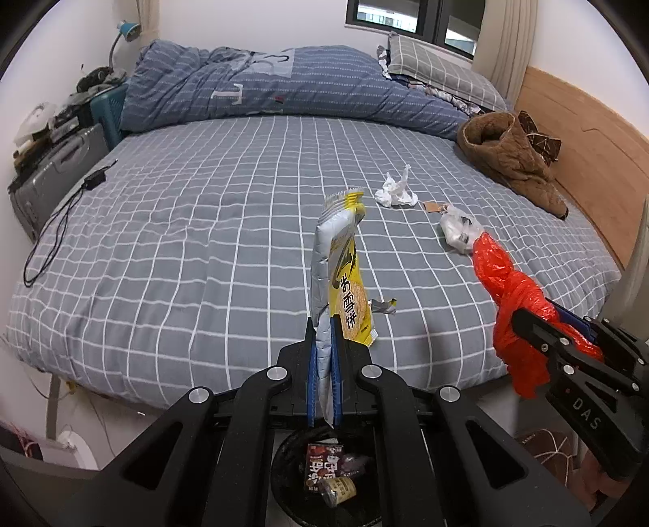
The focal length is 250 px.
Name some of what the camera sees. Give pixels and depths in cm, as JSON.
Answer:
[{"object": "grey sheet", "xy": [183, 243], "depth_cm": 34.4}, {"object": "yellow snack wrapper", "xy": [347, 280], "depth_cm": 14.2}, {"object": "round black bin", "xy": [284, 478], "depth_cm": 37.4}]

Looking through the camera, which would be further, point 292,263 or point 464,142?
point 464,142

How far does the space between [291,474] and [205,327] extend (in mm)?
443

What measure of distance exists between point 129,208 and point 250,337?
40.4 cm

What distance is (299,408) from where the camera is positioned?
0.063m

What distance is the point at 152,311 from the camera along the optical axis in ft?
0.891

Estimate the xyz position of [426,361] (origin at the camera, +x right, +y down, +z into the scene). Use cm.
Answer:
(12.9, 11.7, 27.2)

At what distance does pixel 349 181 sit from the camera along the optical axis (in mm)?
517

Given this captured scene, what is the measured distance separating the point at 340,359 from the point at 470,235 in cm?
39.7

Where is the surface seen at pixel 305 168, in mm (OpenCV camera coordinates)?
(-38, -228, 546)

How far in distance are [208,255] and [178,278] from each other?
0.183 feet

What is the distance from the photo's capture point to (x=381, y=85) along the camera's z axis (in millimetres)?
758

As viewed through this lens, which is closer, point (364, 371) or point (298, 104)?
point (364, 371)

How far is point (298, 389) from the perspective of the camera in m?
0.071

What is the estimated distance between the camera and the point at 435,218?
17.94 inches

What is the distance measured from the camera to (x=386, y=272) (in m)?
0.352

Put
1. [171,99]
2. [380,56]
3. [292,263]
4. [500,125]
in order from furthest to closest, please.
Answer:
[380,56]
[171,99]
[500,125]
[292,263]

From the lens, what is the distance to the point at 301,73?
0.713 m
